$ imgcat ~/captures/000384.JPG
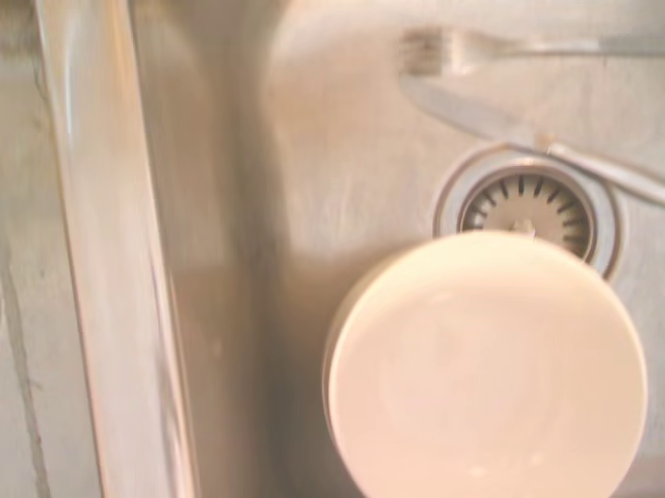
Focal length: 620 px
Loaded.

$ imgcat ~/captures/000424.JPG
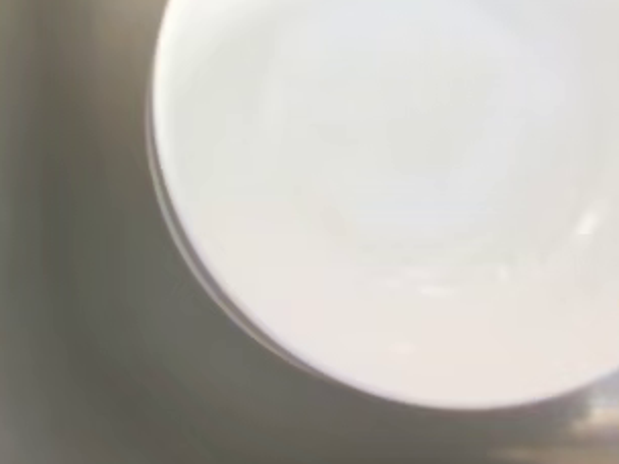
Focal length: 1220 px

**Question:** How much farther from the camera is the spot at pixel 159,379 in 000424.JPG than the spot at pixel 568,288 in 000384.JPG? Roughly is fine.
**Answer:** 3 inches

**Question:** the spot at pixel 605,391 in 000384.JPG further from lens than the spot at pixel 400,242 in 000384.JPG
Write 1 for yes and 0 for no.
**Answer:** 0

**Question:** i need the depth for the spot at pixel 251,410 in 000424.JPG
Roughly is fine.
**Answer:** 16 inches

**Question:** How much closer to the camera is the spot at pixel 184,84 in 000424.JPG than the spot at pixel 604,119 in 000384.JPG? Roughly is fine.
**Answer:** 4 inches

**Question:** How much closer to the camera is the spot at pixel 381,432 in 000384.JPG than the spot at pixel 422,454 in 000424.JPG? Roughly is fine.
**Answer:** 3 inches

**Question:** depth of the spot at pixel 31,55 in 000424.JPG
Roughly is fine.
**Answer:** 15 inches

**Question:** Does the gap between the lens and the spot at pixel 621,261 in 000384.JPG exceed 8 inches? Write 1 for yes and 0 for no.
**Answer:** 1

